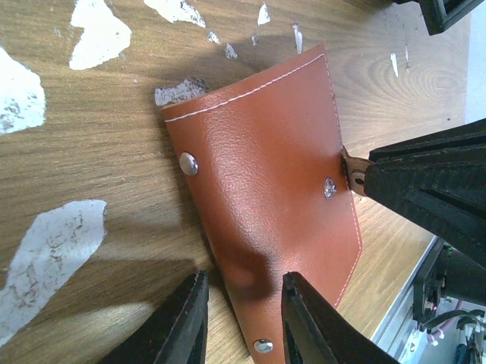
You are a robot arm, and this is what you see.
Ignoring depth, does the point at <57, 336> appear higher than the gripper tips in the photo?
No.

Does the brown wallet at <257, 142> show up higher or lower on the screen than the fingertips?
The brown wallet at <257, 142> is higher in the camera image.

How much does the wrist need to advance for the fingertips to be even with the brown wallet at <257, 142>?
17 mm more.

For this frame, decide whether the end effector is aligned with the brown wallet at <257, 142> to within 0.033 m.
no

